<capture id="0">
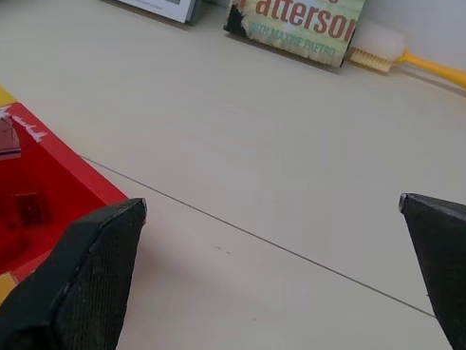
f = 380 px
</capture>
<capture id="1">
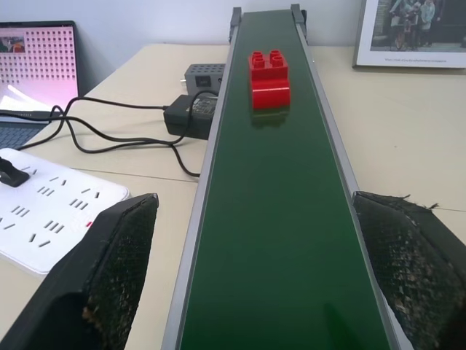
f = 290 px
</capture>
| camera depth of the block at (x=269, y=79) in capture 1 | 26cm |
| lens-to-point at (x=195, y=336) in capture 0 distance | 22cm |
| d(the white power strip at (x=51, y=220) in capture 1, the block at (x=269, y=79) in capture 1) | 23cm |
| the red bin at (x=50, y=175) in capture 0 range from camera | 21cm |
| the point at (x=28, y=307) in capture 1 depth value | 5cm |
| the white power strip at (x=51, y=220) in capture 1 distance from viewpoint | 24cm |
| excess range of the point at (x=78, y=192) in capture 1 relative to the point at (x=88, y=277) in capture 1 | 21cm |
